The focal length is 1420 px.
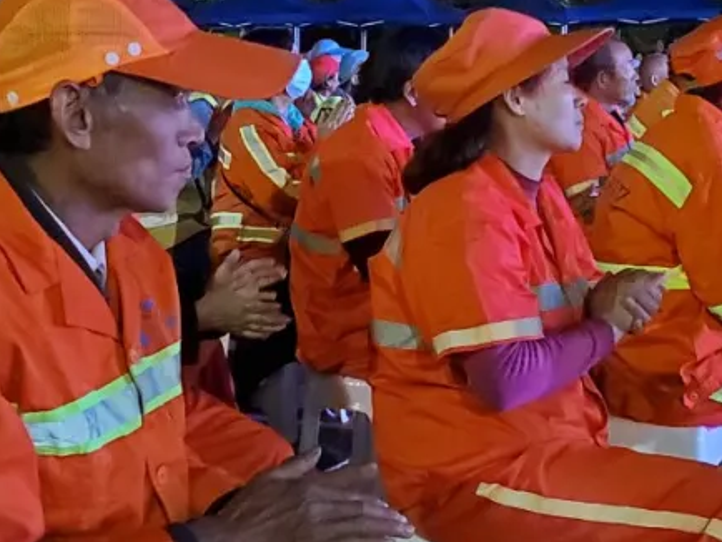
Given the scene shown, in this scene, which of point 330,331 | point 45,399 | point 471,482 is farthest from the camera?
point 330,331

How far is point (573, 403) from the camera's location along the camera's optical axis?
3.24m

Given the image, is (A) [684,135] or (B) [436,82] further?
(A) [684,135]

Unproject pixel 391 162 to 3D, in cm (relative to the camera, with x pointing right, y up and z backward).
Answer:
(11, 39, -510)

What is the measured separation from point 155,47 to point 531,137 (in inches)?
52.9

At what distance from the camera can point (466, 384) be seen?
10.1ft

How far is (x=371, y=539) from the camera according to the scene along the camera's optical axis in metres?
2.05

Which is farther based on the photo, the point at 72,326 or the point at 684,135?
the point at 684,135

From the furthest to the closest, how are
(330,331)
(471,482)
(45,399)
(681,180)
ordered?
1. (330,331)
2. (681,180)
3. (471,482)
4. (45,399)

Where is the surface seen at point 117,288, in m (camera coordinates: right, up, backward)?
(-0.39, -0.03, -2.26)

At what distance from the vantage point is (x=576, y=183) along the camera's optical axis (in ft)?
21.9

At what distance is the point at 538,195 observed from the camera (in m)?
3.39

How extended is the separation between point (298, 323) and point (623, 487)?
2400mm

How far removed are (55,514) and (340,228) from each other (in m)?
3.07

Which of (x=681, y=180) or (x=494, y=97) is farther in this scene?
(x=681, y=180)

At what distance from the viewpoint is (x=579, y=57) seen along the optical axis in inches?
138

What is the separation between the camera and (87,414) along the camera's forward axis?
2.08 meters

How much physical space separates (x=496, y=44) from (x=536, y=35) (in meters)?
0.13

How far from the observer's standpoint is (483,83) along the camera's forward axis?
3.28 m

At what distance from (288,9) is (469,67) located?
18.1 metres

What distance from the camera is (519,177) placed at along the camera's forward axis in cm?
334

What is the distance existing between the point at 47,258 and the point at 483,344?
3.79ft

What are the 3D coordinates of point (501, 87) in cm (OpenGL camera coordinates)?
(32, 42, -321)
